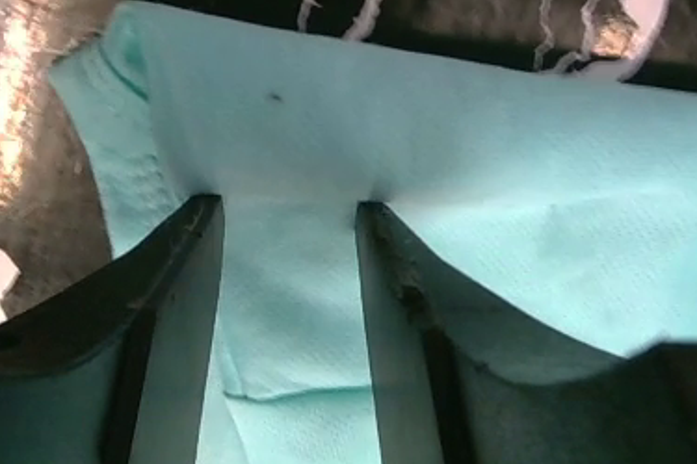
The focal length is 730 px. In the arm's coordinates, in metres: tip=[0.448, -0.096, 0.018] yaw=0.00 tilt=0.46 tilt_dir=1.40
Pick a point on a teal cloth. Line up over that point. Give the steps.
Teal cloth: pixel (638, 216)
Where the gripper would land: (286, 215)
Offset right in the image ≈ 0.074 m
Offset up in the image ≈ 0.001 m
Image right, in the arm's axes = (cos(yaw), sin(yaw)) = (cos(0.00), sin(0.00)) = (1.000, 0.000)
Image up, in the arm's axes = (-sin(yaw), cos(yaw)) = (0.000, 1.000)
Move = offset right × image right + offset up × image up = 0.074 × (1.000, 0.000) + 0.001 × (0.000, 1.000) = (0.074, 0.001) m
Goal = tip + move = (0.448, -0.096) + (0.074, 0.001) = (0.522, -0.095) m
Length of the move = √(0.074² + 0.001²) = 0.074 m
Lined up before the move (within 0.02 m)? 0.074 ≥ 0.02, so no
